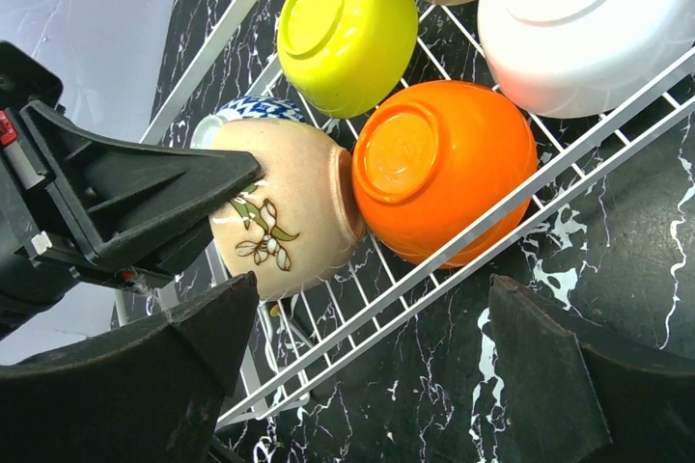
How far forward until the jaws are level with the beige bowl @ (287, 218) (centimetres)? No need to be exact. 7
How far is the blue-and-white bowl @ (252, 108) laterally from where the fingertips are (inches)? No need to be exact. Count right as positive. -4
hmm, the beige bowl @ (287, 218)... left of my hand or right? left
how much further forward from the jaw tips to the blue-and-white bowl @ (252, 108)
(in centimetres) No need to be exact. 21
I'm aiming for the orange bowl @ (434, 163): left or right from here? right
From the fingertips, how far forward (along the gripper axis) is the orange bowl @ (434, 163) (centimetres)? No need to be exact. 8
